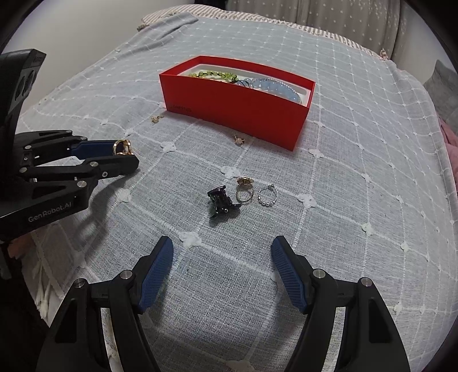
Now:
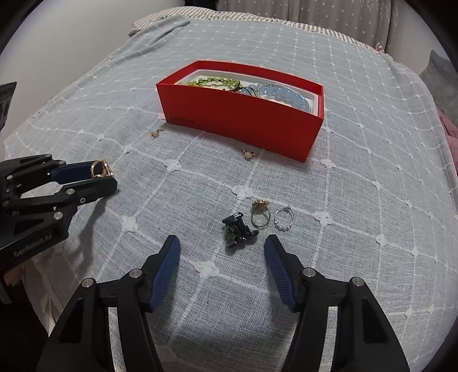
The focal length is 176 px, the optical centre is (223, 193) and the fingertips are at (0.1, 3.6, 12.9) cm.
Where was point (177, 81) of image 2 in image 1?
[179, 73]
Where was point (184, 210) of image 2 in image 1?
[174, 185]
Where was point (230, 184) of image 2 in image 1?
[219, 165]
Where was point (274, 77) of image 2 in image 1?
[270, 73]
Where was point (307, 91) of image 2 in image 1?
[300, 87]
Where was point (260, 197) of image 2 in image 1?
[245, 177]
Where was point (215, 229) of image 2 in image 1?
[202, 203]
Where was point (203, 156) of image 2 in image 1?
[197, 140]
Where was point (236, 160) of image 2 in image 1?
[226, 144]
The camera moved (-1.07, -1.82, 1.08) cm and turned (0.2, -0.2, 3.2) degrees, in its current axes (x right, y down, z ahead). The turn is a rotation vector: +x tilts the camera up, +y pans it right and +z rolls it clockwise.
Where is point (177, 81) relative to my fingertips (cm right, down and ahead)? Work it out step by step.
In image 1: (179, 73)
Lens distortion: too large to triangulate
Depth ~ 19.4 cm
Right of the camera ~ -6.1 cm
Down from the camera ~ -14.8 cm
Offset = (right, down, depth) - fingertips = (-6.1, -14.8, 19.4) - (0.1, 3.6, 12.9) = (-6.2, -18.4, 6.5) cm
Between the fingers? no
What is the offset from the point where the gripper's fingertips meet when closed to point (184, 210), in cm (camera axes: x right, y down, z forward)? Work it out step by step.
In image 1: (174, 185)
Lens distortion: small
Corrected for the turn = (174, 185) rotated by (-0.2, 0.2, -3.2) degrees = (174, 188)
Parallax in y = 188 - 210 = -22 px
Pixels from centre = 188 - 193 = -5 px
Depth = (focal length * move down - pixels from centre * move ahead) / parallax = (176 * (-1.82) - (-5) * 1.08) / (-22) = (-320.32 - (-5.4)) / (-22) = -314.92 / (-22) = 14.3 cm
Right of the camera = (x - centre x) * depth / focal length = (184 - 223) * 14.3 / 176 = -3.2 cm
Down from the camera = (y - centre y) * depth / focal length = (210 - 193) * 14.3 / 176 = 1.4 cm
Offset = (right, down, depth) - fingertips = (-3.2, 1.4, 14.3) - (0.1, 3.6, 12.9) = (-3.3, -2.2, 1.4) cm
Between the fingers? no
